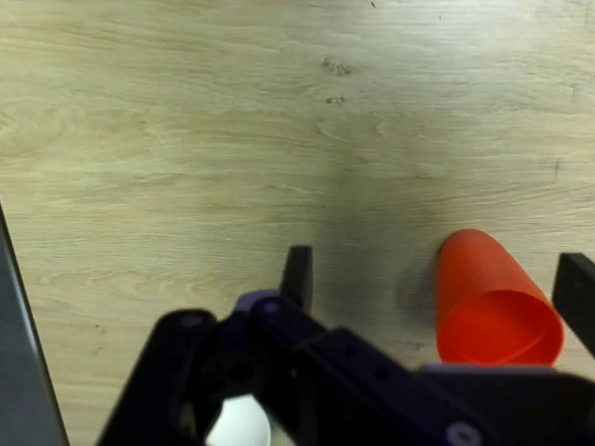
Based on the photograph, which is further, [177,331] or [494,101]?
[494,101]

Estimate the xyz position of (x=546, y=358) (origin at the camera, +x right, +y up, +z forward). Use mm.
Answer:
(173, -95, 302)

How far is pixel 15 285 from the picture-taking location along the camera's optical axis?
1.668ft

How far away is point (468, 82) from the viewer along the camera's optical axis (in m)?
0.356

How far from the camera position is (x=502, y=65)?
1.138 ft

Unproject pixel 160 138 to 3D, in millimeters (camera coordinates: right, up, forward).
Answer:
(-121, 76, 420)

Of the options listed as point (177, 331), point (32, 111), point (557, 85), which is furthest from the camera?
point (32, 111)

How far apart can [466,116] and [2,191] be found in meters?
0.439

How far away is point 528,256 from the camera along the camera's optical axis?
1.310 ft

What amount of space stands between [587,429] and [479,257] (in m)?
0.275

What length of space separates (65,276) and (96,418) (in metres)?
0.188

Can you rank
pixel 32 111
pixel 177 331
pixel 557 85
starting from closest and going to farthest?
pixel 177 331 < pixel 557 85 < pixel 32 111

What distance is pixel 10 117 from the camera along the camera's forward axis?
43.7 cm

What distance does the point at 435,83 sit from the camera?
36.1 centimetres

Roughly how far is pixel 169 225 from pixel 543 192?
1.133ft

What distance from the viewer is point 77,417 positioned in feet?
1.854

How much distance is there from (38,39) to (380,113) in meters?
0.295

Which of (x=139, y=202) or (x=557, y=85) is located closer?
(x=557, y=85)

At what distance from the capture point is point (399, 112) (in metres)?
0.374

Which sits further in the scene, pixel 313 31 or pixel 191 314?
pixel 313 31

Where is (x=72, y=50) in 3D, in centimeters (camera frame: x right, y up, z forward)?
(-18.9, 14.6, 40.5)

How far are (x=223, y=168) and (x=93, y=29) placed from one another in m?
0.152

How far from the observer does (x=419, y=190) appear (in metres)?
0.396
